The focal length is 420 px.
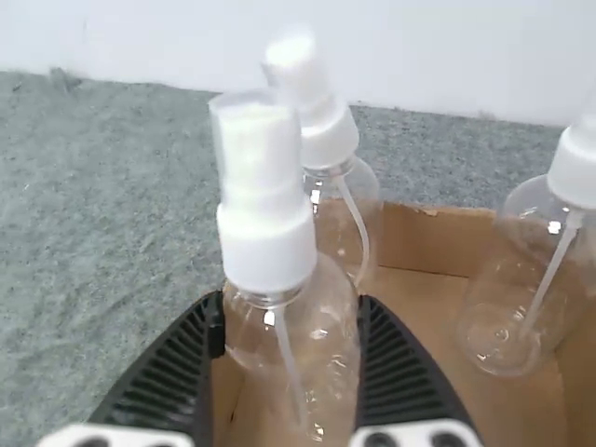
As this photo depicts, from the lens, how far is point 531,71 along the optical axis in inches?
11.54

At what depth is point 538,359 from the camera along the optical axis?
193mm

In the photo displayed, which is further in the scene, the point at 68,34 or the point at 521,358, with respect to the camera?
the point at 68,34

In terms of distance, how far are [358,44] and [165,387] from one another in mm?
290

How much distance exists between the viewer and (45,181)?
31.2 cm

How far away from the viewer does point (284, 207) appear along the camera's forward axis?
8.5 centimetres

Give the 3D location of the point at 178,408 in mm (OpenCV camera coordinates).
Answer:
(-27, 38, 88)

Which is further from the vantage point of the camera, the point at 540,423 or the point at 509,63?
the point at 509,63

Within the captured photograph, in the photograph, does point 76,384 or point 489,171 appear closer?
point 76,384

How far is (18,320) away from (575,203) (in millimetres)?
274

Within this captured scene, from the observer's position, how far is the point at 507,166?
11.26 inches

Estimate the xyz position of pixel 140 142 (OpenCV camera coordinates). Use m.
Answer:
(-0.131, -0.065, 0.331)

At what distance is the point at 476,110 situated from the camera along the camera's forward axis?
12.66 inches

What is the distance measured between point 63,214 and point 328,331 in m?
0.24

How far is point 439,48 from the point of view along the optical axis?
11.87 inches

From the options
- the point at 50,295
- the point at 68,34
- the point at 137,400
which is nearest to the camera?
the point at 137,400

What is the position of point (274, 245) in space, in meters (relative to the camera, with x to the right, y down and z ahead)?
(-0.007, 0.004, 0.088)

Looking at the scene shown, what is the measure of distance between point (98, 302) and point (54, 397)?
5.3cm

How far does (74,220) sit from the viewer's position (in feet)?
0.93

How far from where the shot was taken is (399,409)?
0.09 meters

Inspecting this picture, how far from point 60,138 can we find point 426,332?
31.8cm

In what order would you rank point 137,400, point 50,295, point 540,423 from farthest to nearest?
1. point 50,295
2. point 540,423
3. point 137,400

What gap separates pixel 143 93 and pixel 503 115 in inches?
11.85
